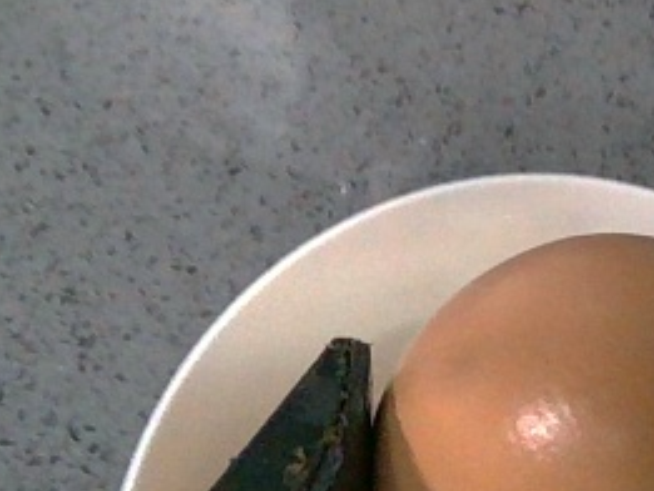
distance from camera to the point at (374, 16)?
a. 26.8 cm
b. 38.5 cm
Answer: a.
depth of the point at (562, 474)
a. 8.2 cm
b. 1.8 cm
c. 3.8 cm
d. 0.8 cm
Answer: a.
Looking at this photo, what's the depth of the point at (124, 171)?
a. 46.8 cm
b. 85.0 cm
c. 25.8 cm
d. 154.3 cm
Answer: c.
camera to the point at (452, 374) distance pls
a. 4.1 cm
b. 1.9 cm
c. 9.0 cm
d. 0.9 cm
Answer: c.
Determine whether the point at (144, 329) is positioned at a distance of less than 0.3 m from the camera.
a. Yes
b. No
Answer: a.
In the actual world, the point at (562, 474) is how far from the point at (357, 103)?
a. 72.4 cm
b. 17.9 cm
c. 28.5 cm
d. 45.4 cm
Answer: b.
